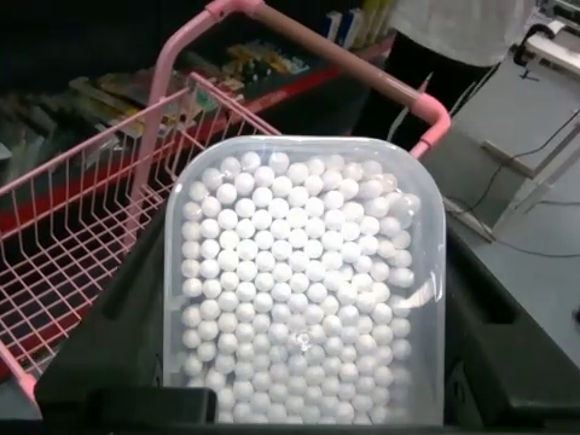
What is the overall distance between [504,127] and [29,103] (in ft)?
8.280

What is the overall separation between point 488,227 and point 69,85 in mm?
1731

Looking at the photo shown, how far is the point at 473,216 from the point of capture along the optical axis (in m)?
1.888

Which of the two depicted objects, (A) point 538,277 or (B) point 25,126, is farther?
(A) point 538,277

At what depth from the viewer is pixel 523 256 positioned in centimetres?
184.0

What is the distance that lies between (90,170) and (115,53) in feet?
1.254

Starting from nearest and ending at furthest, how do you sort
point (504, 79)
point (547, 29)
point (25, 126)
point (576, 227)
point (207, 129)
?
1. point (25, 126)
2. point (207, 129)
3. point (547, 29)
4. point (576, 227)
5. point (504, 79)

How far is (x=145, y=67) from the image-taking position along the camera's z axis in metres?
1.103

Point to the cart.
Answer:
[162, 109]

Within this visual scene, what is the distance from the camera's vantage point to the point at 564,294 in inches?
69.52

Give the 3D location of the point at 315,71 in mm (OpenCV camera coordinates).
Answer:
(83, -483, 1338)

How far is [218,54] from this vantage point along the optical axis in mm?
1197

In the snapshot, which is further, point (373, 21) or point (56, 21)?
point (373, 21)

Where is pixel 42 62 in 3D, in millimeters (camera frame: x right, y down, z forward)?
(-564, -355, 870)

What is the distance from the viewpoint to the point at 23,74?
852 mm

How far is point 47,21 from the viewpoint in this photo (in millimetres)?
828

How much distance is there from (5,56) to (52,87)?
0.419 ft

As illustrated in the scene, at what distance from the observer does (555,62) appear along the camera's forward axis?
1.405 metres
